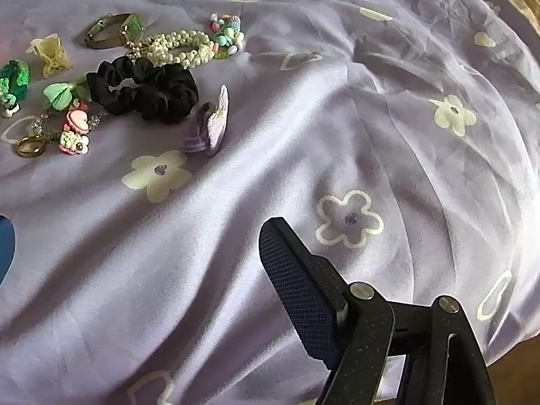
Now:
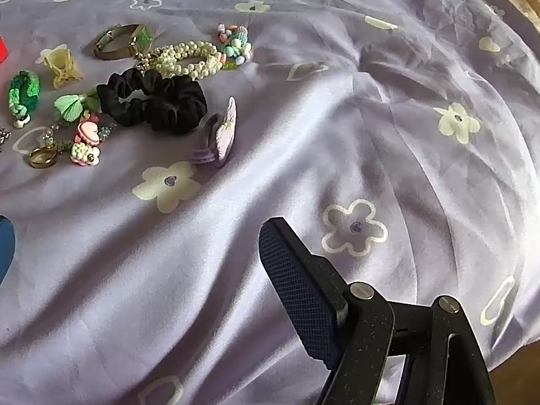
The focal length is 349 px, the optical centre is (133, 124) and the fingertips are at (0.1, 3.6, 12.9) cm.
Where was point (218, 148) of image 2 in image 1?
[209, 137]
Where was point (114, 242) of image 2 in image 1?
[102, 232]
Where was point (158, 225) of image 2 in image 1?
[147, 215]
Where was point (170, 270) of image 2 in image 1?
[159, 262]
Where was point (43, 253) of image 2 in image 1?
[30, 244]
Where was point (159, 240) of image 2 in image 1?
[149, 230]
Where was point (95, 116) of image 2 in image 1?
[85, 104]
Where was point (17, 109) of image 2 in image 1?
[7, 98]
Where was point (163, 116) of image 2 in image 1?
[153, 104]
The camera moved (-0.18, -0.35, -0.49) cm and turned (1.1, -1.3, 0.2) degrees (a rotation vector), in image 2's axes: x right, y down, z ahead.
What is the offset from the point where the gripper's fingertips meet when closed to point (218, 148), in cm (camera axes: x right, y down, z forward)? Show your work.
In image 1: (209, 137)
Lens distortion: small
With the camera's turn undone = (209, 137) rotated by (-1.1, 1.3, -0.2) degrees = (217, 144)
Disparity in y = 144 - 148 = -4 px, too small to triangulate
Depth ~ 21.0 cm
Right of the camera = (x - centre x) * depth / focal length = (218 - 133) * 21.0 / 349 = 5.1 cm
Down from the camera = (y - centre y) * depth / focal length = (148 - 124) * 21.0 / 349 = 1.4 cm
Offset = (right, down, depth) - fingertips = (5.1, 1.4, 21.0) - (0.1, 3.6, 12.9) = (5.0, -2.2, 8.1) cm
Between the fingers? no
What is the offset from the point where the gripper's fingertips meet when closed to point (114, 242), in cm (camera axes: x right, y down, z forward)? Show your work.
In image 1: (102, 232)
Lens distortion: small
With the camera's turn undone = (102, 232) rotated by (-1.1, 1.3, -0.2) degrees = (110, 239)
Disparity in x = 110 - 114 = -4 px, too small to triangulate
Depth ~ 19.3 cm
Right of the camera ~ -1.1 cm
Down from the camera ~ 6.8 cm
Offset = (right, down, depth) - fingertips = (-1.1, 6.8, 19.3) - (0.1, 3.6, 12.9) = (-1.2, 3.2, 6.4) cm
Between the fingers? no
